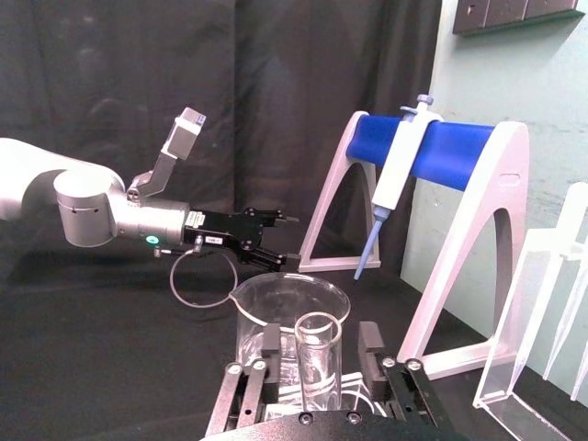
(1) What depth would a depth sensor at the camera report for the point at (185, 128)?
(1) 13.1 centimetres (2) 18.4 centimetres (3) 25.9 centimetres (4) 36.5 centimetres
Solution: (4)
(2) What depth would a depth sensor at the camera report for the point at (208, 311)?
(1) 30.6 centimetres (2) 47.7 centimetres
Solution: (2)
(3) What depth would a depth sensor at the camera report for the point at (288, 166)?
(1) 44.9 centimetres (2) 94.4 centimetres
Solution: (2)
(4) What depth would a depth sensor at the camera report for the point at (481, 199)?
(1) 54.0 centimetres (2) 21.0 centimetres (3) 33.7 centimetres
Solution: (3)
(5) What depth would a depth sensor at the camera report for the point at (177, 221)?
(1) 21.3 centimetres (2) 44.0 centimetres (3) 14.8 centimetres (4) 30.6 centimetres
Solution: (2)
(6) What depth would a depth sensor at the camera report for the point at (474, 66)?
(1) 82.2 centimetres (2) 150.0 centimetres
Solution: (1)
